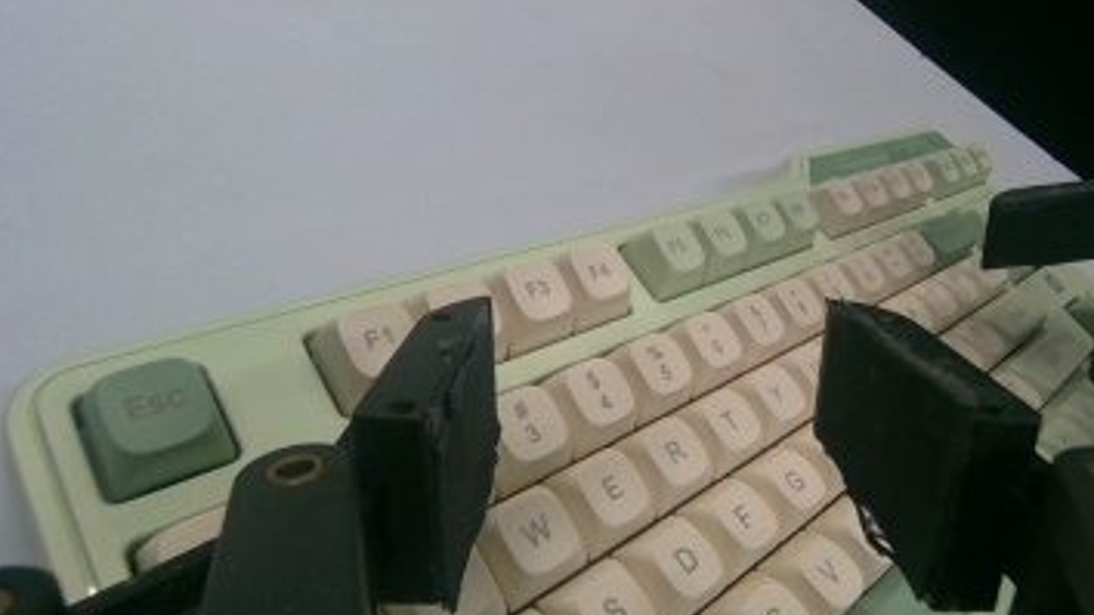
Find the depth of the keyboard. 0.125 m.
What does the green Esc key measure across? 0.020 m.
